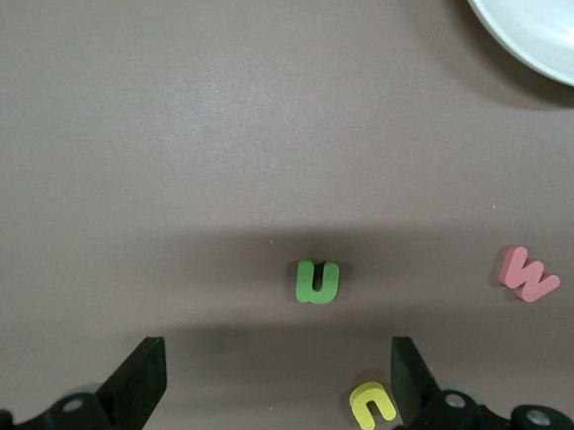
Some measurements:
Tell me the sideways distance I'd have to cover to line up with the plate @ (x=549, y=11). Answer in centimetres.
right by 15.1 centimetres
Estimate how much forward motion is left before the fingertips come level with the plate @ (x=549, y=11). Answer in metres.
roughly 0.068 metres
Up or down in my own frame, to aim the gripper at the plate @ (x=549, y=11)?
up
